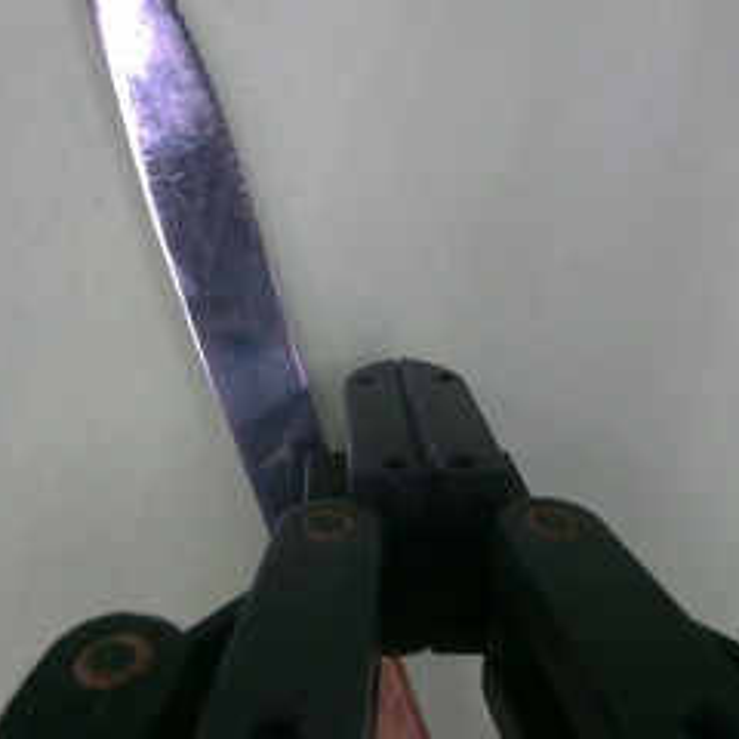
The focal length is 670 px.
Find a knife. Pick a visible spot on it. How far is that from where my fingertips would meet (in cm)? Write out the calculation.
Where the fingertips would meet: at (402, 414), depth ≈ 11.4 cm
Knife: at (183, 152), depth ≈ 10.3 cm
Forward = object depth - fingertip depth = 10.3 - 11.4 = -1.1 cm
Right of the fingertips ≈ -3.5 cm
Down from the fingertips ≈ -4.1 cm
Straight-line distance = sqrt(forward^2 + right^2 + down^2) = sqrt((-1.1)^2 + (-3.5)^2 + (-4.1)^2) = 5.5 cm
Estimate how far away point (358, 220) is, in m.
0.119
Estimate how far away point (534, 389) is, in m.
0.123
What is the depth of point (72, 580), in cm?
11.0
